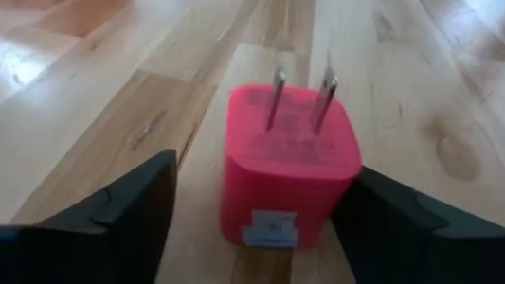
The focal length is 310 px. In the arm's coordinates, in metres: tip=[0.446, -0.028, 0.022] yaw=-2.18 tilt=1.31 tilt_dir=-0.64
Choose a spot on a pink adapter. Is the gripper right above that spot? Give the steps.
Pink adapter: pixel (292, 156)
Spot straight below the gripper: (248, 169)
Offset right in the image ≈ 0.004 m
Offset up in the image ≈ -0.023 m, after correcting for the viewing angle (in raw pixels, the point is above the landing spot)
Image right, in the arm's axes = (cos(yaw), sin(yaw)) = (cos(-2.18), sin(-2.18)) = (-0.572, -0.820)
Image up, in the arm's axes = (-sin(yaw), cos(yaw)) = (0.820, -0.572)
Move = offset right * image right + offset up * image up = 0.004 * (-0.572, -0.820) + (-0.023) * (0.820, -0.572) = (-0.021, 0.010) m
New position = tip + move = (0.446, -0.028) + (-0.021, 0.010) = (0.425, -0.018) m
Distance to move = sqrt((-0.021)^2 + 0.010^2) = 0.023 m
Lined up (within 0.02 m)? 0.023 >= 0.02, so no
